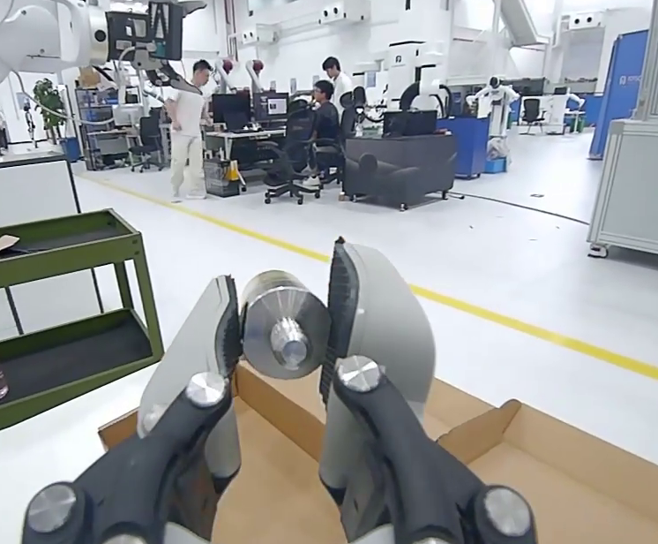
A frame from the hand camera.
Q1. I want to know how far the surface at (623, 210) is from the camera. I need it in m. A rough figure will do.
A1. Seen from the camera, the surface at (623, 210) lies at a depth of 2.72 m.

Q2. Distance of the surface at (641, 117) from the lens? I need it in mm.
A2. The camera is separated from the surface at (641, 117) by 2570 mm.

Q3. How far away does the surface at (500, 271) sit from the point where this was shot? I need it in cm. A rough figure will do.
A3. The camera is separated from the surface at (500, 271) by 263 cm.

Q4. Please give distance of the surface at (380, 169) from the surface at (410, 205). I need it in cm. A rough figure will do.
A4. As the crow flies, the surface at (380, 169) to the surface at (410, 205) is 48 cm.

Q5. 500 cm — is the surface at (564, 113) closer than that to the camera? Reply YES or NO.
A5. NO

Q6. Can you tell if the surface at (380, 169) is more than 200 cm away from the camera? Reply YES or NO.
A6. YES

